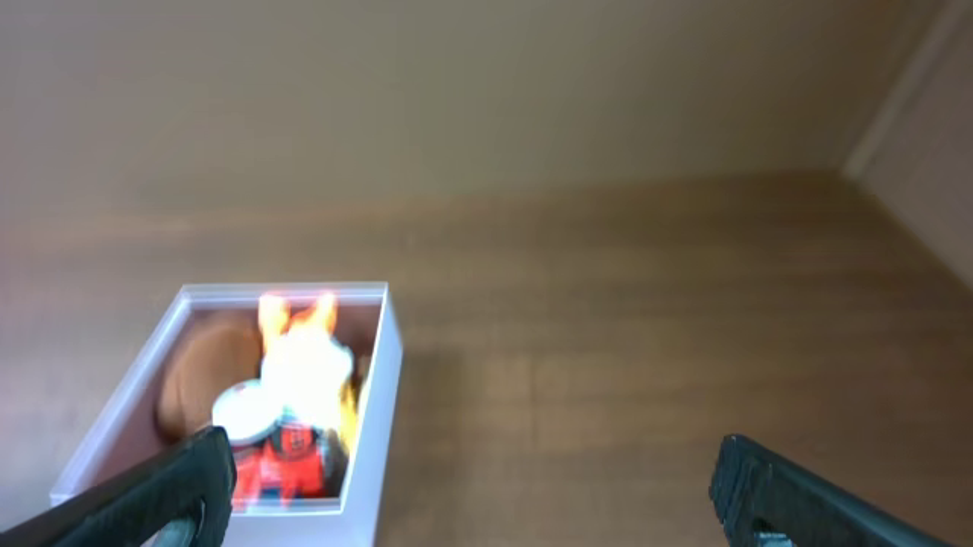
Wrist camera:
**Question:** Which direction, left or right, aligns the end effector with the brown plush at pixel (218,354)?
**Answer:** Left for the brown plush at pixel (218,354).

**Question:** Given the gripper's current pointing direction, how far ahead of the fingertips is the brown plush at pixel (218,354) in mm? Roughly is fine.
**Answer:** 267 millimetres.

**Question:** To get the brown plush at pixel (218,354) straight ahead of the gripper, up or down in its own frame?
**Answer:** It's down.

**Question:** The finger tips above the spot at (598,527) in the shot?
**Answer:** Yes.

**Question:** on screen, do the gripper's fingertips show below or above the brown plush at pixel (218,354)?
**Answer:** In the photo, the gripper's fingertips are below the brown plush at pixel (218,354).

